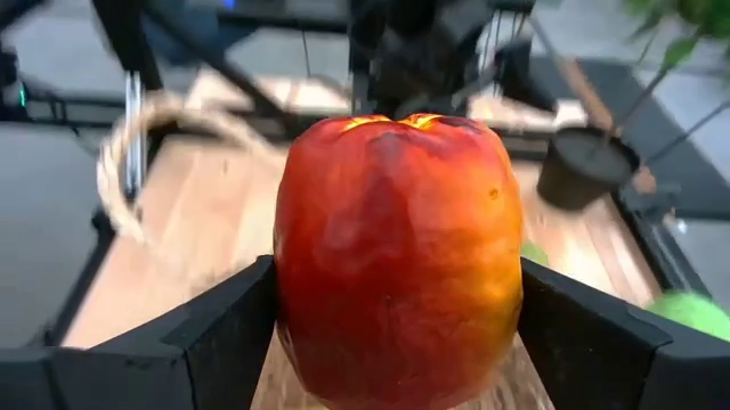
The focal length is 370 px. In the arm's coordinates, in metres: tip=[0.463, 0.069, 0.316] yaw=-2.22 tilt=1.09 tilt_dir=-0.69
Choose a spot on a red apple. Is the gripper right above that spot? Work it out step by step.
Red apple: at (397, 246)
Spot straight below the gripper: (397, 269)
Error right in the picture: about -0.005 m
Error up in the picture: about -0.015 m, ignoring height (the point only appears above the landing spot because of the viewpoint)
Picture right, in the arm's axes = (cos(yaw), sin(yaw)) = (cos(-2.22), sin(-2.22)) = (-0.605, -0.797)
Picture up, in the arm's axes = (-sin(yaw), cos(yaw)) = (0.797, -0.605)
Move = error right * picture right + error up * picture up = -0.005 * (-0.605, -0.797) + (-0.015) * (0.797, -0.605) = (-0.009, 0.013) m
Goal = tip + move = (0.463, 0.069) + (-0.009, 0.013) = (0.454, 0.082) m
Distance to move = sqrt((-0.009)^2 + 0.013^2) = 0.016 m
Lined up (within 0.02 m)? 0.016 < 0.02, so yes
